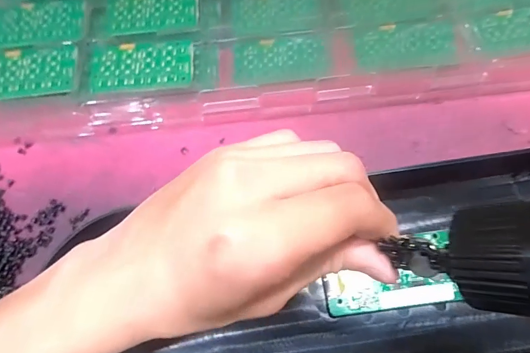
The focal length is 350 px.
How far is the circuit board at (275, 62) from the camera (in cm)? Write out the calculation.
Opposite edges: (233, 64), (327, 55)
Actual size ≈ 9.1 cm
Size in pixels = √((327 - 233)² + (64 - 55)²) = 94 px
Depth = focal length · actual size / size in pixels = 350 · 9.1 / 94 = 33.9 cm
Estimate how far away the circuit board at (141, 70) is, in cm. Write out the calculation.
Opposite edges: (89, 70), (193, 63)
Actual size ≈ 9.6 cm
Size in pixels = √((193 - 89)² + (70 - 63)²) = 104 px
Depth = focal length · actual size / size in pixels = 350 · 9.6 / 104 = 32.3 cm
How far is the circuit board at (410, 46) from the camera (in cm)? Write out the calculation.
Opposite edges: (354, 50), (455, 42)
Actual size ≈ 9.6 cm
Size in pixels = √((455 - 354)² + (50 - 42)²) = 101 px
Depth = focal length · actual size / size in pixels = 350 · 9.6 / 101 = 33.3 cm
